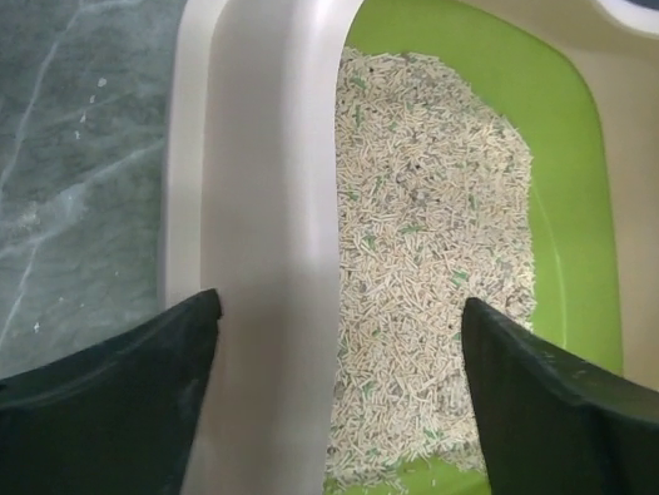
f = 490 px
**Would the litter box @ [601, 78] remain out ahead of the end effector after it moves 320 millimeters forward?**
nope

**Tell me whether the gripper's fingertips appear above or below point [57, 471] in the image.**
In the image, the gripper's fingertips are above point [57, 471].

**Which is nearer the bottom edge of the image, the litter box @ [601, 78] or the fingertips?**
The fingertips are closer to the bottom edge than the litter box @ [601, 78].

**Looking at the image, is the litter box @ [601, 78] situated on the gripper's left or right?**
Looks like right.

